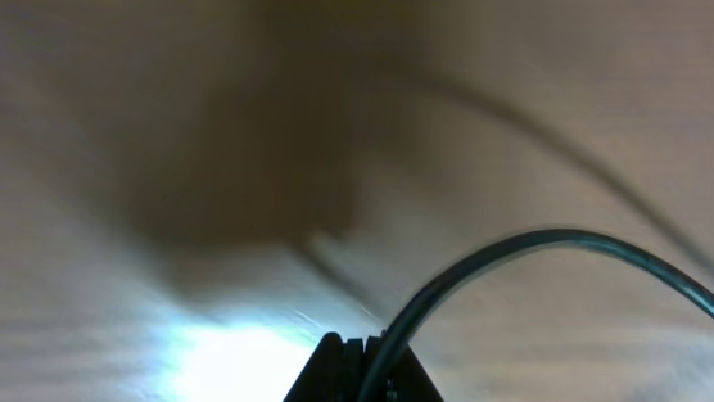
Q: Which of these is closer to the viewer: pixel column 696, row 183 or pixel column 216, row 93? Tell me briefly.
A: Pixel column 216, row 93, it seems.
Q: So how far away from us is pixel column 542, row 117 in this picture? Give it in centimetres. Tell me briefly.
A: Around 13.1 centimeters.
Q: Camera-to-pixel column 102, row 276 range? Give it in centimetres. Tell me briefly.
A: Approximately 11.3 centimeters.
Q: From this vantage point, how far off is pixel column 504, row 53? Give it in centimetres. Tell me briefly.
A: 12.5 centimeters.
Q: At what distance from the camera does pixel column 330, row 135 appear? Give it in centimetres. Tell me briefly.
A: The depth is 11.9 centimeters.
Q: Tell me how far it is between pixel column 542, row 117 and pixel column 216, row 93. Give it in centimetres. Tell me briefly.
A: Best guess: 9.8 centimeters.
